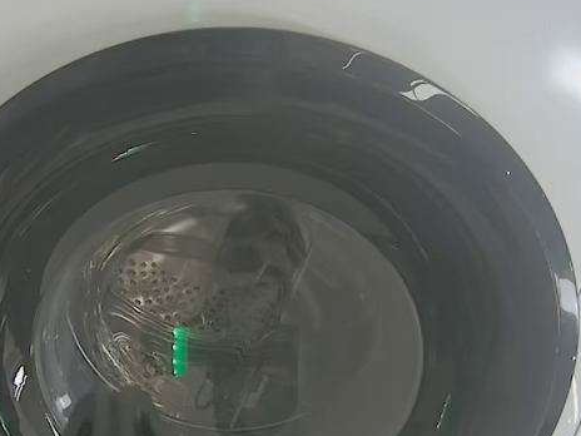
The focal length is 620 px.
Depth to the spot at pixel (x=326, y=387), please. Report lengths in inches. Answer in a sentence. From the lens, the spot at pixel (x=326, y=387) is about 19.7 inches away.
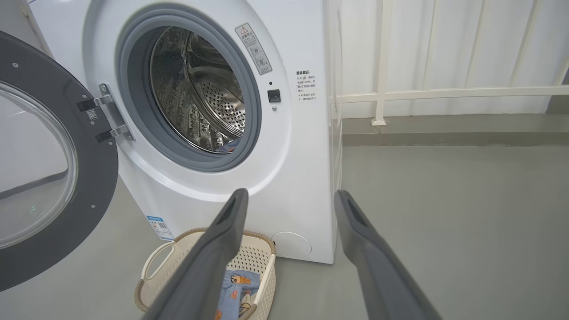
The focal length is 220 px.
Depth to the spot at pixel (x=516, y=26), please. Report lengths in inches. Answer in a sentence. From the lens, the spot at pixel (x=516, y=26) is about 31.3 inches away.
